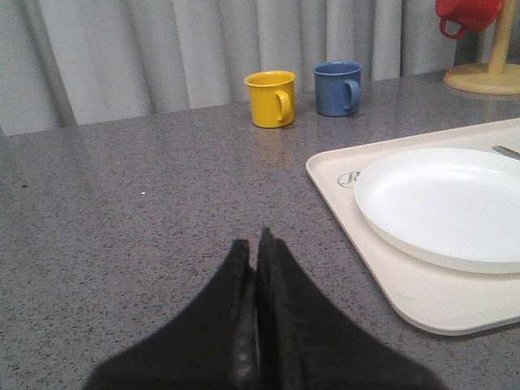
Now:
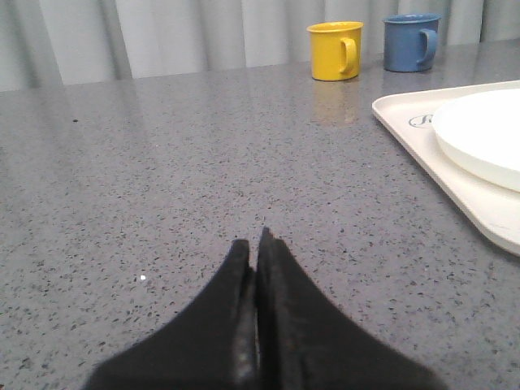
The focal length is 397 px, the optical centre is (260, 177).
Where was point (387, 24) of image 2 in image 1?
[316, 75]
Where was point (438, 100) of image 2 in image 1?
[362, 154]
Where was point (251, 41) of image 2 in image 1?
[193, 84]
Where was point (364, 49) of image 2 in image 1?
[299, 87]
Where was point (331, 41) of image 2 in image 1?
[267, 94]
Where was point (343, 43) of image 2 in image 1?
[278, 96]
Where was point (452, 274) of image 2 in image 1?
hidden
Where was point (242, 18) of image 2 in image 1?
[183, 64]
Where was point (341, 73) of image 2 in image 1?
[279, 121]
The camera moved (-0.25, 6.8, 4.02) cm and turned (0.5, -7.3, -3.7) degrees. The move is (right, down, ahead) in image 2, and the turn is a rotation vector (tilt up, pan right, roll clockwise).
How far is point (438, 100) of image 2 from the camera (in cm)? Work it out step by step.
Same point in image 1: (362, 154)
Lens distortion: small
Corrected for the turn = (362, 154) rotated by (-0.5, 7.3, 3.7) degrees = (419, 165)
Parallax in y = 165 − 100 = 65 px
Pixels from centre = 165 − 177 = -12 px
Depth = (focal length × move down − pixels from centre × move ahead) ÷ parallax = (397 × 6.8 − (-12) × 4.02) ÷ 65 = (2699.6 − (-48.24)) ÷ 65 = 2747.84 ÷ 65 = 42.3 cm
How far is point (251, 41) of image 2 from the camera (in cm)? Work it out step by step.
Same point in image 1: (193, 84)
Lens distortion: small
Corrected for the turn = (193, 84) rotated by (-0.5, 7.3, 3.7) degrees = (250, 86)
Parallax in y = 86 − 41 = 45 px
Pixels from centre = 86 − 177 = -91 px
Depth = (focal length × move down − pixels from centre × move ahead) ÷ parallax = (397 × 6.8 − (-91) × 4.02) ÷ 45 = (2699.6 − (-365.82)) ÷ 45 = 3065.42 ÷ 45 = 68.1 cm
